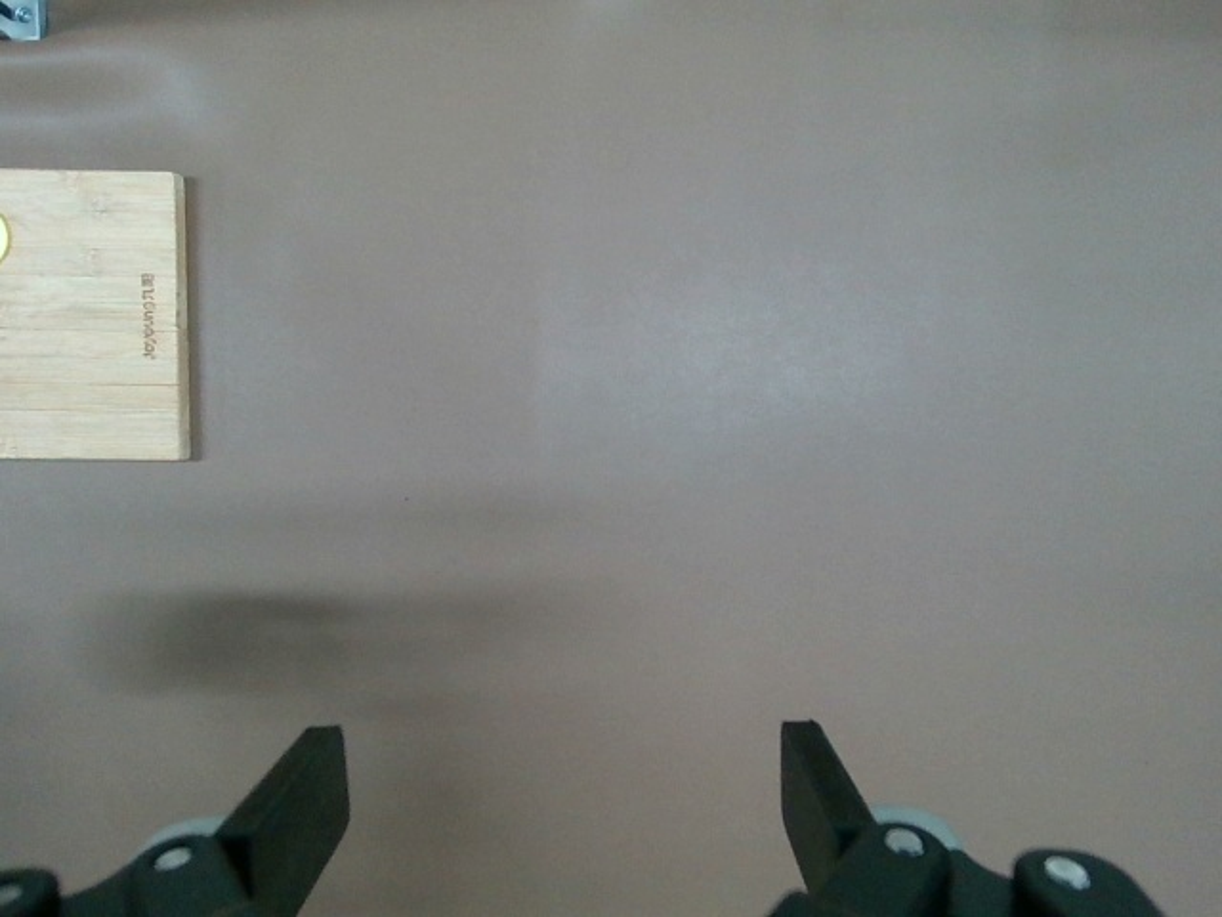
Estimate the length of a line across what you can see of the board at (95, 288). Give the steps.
Actual span ≈ 23.5 cm
Endpoints: (95, 172), (95, 457)
Apparent span = 457 - 172 = 285 px
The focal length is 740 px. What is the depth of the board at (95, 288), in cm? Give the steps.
Distance = focal length * actual span / apparent span = 740 * 23.5 / 285 = 61.0 cm
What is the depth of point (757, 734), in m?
0.641
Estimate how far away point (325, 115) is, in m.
0.609
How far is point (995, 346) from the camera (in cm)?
61.6
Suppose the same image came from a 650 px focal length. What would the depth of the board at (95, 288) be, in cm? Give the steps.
Distance = focal length * actual span / apparent span = 650 * 23.5 / 285 = 53.6 cm
